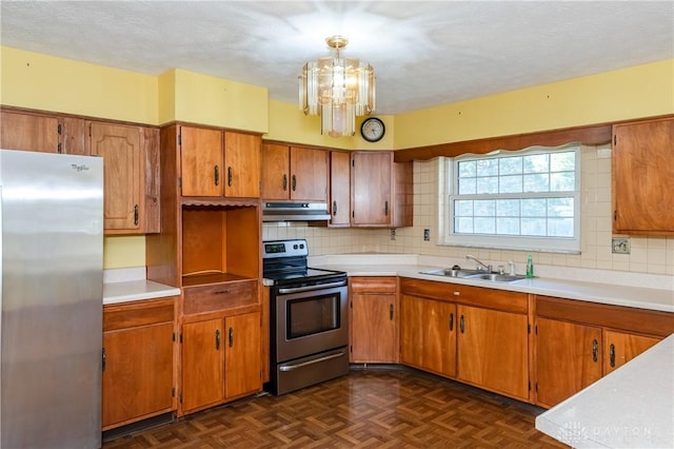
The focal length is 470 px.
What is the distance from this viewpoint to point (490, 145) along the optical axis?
152 inches

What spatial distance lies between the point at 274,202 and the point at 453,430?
216 cm

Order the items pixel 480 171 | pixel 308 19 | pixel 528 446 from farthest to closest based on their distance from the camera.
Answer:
pixel 480 171, pixel 528 446, pixel 308 19

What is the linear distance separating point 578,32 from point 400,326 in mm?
2640

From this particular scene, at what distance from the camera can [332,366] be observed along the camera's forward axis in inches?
155

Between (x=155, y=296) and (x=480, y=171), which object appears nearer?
(x=155, y=296)

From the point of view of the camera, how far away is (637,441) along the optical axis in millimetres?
1106

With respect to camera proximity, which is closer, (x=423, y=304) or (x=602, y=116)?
(x=602, y=116)

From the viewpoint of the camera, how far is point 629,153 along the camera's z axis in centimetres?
307

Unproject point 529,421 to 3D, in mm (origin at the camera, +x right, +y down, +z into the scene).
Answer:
(1302, 1331, 3182)

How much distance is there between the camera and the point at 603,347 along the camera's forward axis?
2930 mm

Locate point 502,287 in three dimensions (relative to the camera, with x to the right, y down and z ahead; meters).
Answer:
(1.20, 0.45, 3.41)

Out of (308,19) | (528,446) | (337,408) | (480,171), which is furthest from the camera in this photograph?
(480,171)

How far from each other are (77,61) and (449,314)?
10.6 feet

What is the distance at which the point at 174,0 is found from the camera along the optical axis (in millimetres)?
2170

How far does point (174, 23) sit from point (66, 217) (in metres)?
1.21

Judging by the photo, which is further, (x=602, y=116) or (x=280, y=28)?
(x=602, y=116)

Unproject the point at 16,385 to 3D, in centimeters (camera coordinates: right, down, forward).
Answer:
(-167, 84, 245)

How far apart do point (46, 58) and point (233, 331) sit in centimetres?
216

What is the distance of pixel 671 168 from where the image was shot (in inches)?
114

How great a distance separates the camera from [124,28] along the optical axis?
8.28 ft

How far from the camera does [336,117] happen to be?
8.13 ft

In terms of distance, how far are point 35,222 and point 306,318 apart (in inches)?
80.6
